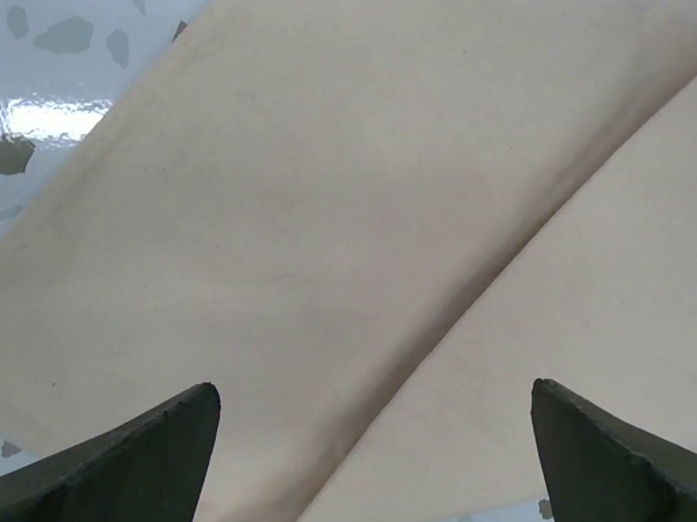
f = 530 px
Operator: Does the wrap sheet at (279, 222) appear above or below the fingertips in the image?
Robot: In the image, the wrap sheet at (279, 222) is above the fingertips.
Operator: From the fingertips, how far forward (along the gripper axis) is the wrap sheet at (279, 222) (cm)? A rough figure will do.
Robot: The wrap sheet at (279, 222): 12 centimeters.
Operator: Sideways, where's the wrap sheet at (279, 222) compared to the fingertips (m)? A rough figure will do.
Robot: Maybe 0.05 meters to the left.
